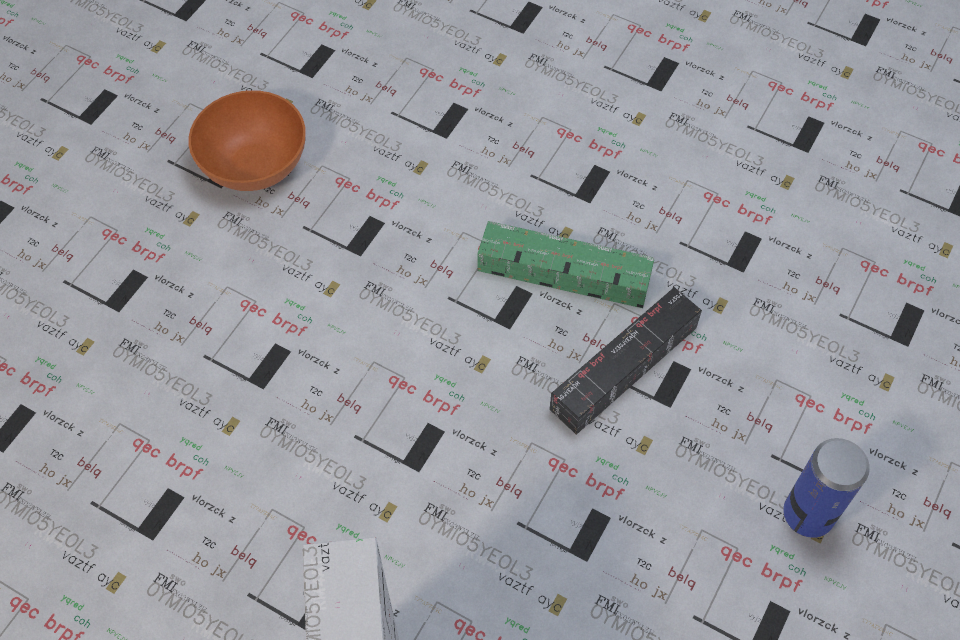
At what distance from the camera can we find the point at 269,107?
1.47 m

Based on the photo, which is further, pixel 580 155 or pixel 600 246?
pixel 580 155

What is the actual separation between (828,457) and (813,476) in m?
0.02

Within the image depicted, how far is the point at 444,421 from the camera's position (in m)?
1.30

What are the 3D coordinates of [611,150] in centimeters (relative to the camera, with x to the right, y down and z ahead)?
(16.0, -20.6, 147.7)

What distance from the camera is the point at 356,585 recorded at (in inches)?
34.92

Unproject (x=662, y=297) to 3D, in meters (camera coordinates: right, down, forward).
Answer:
(0.199, -0.025, 1.325)

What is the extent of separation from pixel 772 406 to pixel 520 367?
27.4cm

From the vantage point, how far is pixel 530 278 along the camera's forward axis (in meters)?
1.37

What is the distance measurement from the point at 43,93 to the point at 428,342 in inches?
23.90

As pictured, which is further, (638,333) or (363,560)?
(638,333)

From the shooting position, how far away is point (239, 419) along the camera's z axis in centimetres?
129.9

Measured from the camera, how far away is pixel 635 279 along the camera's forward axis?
52.77 inches

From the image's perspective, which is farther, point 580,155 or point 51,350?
point 580,155

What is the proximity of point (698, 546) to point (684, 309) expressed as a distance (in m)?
0.26

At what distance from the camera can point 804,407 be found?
4.278 feet

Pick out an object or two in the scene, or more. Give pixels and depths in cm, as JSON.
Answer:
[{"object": "can", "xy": [826, 487], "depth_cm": 112.4}]

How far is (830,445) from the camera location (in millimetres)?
1136
